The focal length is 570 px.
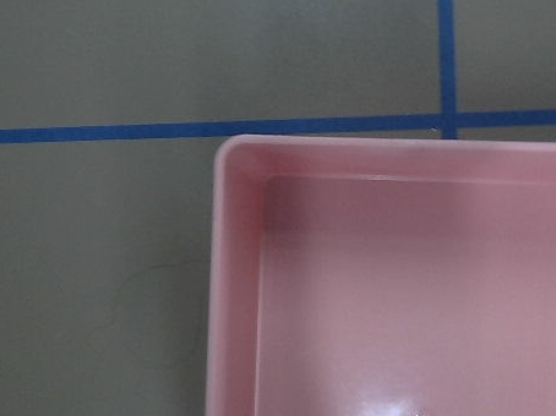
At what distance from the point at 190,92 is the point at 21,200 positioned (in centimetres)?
14.5

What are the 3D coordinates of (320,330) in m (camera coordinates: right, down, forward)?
(0.028, 0.082, 0.379)

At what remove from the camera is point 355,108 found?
15.04 inches

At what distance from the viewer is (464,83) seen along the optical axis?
0.38m

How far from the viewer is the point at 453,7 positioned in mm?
376

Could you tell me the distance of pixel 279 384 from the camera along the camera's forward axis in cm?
38.1

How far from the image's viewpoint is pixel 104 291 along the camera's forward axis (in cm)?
39.9

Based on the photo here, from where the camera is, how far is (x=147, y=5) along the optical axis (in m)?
0.40

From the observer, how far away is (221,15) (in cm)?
39.4

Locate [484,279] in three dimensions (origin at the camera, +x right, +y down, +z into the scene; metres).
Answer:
(0.134, 0.047, 0.367)

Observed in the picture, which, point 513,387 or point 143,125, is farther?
point 143,125

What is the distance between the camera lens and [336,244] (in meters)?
0.38

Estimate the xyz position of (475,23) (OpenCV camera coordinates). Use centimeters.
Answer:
(13.2, -12.3, 37.5)

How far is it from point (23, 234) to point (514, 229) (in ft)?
1.11

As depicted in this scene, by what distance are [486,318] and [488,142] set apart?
143 mm

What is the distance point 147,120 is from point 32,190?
98 millimetres

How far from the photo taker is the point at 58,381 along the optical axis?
1.318ft

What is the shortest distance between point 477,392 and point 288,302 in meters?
0.13

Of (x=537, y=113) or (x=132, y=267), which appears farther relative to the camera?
(x=132, y=267)

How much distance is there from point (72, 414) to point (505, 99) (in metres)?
0.37
